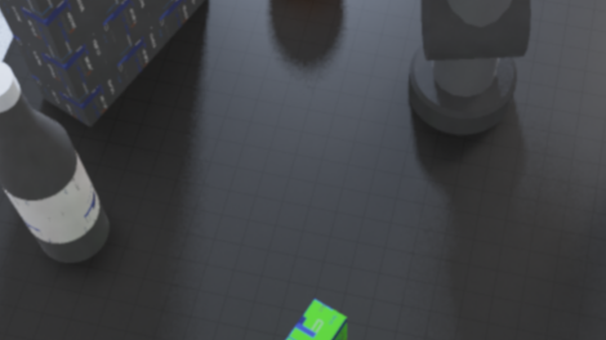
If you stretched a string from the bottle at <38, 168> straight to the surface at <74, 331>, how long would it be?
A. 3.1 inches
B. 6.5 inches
B
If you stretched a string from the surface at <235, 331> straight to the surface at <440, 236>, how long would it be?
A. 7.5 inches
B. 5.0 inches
A
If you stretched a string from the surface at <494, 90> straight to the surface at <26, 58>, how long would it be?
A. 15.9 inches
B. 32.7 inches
A
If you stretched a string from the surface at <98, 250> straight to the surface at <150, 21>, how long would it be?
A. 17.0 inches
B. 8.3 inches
B
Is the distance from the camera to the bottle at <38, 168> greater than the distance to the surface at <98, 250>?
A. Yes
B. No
B
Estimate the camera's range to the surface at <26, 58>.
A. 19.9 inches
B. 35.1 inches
B
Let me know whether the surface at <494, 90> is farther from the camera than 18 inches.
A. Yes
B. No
A
